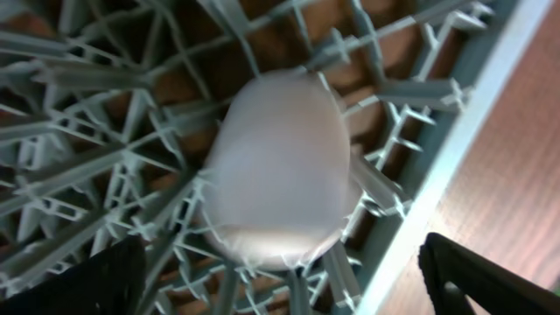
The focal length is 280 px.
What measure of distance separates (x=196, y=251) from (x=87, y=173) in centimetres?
9.7

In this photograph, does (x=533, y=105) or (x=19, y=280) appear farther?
(x=533, y=105)

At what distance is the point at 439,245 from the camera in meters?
0.09

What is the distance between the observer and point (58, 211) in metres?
0.21

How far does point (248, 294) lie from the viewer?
224 mm

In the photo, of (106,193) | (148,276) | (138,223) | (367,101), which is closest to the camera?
(138,223)

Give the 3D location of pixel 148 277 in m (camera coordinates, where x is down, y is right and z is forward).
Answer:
(0.073, -0.077, 0.169)

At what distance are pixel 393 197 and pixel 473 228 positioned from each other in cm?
13.6

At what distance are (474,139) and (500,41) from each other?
73 mm

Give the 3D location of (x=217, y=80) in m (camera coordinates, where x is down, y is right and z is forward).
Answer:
(-0.053, -0.042, 0.199)

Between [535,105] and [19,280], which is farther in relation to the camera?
[535,105]

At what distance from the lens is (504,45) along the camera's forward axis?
171mm

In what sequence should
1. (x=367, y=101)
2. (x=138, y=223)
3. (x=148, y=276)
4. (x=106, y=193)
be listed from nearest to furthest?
(x=138, y=223) < (x=148, y=276) < (x=367, y=101) < (x=106, y=193)

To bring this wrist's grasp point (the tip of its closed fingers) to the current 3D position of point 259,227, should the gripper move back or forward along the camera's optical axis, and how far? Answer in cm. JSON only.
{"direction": "forward", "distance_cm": 2.9}

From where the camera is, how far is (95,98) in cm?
19.1

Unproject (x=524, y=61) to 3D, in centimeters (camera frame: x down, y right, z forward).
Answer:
(-6.8, 17.7, 20.1)

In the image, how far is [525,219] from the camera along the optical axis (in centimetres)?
23.1

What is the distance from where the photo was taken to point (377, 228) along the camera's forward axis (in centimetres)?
22.1

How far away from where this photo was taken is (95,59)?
0.19 meters

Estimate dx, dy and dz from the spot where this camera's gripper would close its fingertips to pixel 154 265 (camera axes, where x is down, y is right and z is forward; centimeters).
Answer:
(3.5, -7.8, 8.5)

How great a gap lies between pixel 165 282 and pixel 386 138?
0.21 metres

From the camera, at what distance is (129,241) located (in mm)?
88

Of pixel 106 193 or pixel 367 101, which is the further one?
pixel 106 193

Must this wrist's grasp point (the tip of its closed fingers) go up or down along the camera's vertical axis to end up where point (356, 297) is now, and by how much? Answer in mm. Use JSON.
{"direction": "down", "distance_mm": 40}

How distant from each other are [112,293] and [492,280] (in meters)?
0.10

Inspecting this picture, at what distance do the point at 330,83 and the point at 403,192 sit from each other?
9.4 cm

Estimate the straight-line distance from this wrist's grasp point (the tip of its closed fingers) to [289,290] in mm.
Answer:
142
